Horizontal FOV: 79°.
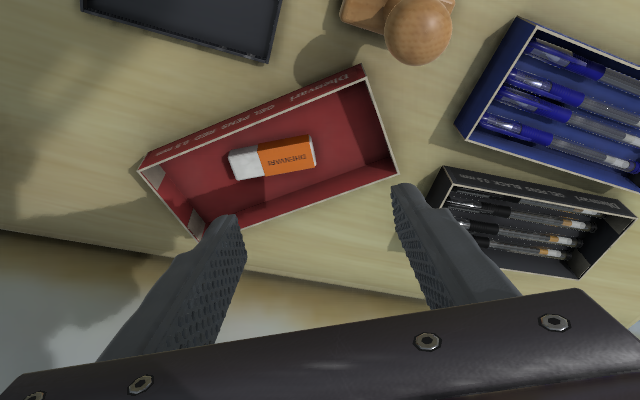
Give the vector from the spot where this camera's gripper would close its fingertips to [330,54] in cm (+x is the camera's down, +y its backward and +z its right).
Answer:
(-10.6, -6.9, 0.8)

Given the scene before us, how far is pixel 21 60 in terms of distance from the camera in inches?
9.72

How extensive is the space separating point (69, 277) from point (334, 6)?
0.29 metres

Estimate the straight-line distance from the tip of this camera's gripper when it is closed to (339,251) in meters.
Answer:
0.18

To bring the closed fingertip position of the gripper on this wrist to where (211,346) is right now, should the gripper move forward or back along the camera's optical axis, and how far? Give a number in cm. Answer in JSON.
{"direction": "back", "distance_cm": 11.0}

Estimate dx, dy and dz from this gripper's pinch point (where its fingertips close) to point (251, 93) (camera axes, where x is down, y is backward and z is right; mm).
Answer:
(-84, -82, -45)

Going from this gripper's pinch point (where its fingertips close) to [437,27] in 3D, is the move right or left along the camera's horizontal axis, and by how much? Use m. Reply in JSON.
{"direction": "right", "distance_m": 0.055}

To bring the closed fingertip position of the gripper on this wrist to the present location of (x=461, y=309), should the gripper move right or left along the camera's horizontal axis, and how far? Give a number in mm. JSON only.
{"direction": "right", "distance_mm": 27}

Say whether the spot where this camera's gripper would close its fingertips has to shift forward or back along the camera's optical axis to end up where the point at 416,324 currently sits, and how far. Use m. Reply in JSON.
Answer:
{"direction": "back", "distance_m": 0.116}

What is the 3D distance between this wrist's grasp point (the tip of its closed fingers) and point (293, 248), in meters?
0.18

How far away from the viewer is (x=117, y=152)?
290 mm

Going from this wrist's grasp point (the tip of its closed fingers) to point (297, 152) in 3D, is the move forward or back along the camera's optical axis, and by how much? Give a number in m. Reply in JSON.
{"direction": "forward", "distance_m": 0.096}

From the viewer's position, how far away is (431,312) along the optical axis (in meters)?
0.07

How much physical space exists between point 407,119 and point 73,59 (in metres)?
0.23

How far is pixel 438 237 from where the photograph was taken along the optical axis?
0.396ft

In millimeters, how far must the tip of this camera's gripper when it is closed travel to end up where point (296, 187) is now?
132

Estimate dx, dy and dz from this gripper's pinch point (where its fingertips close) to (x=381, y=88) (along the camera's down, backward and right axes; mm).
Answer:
(-88, -84, 44)

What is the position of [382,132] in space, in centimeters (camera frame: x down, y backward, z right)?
(-5.0, -28.8, 4.6)

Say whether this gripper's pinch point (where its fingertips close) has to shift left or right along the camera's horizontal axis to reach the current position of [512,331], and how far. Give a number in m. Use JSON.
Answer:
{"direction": "right", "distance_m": 0.033}

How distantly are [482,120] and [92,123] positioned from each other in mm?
274
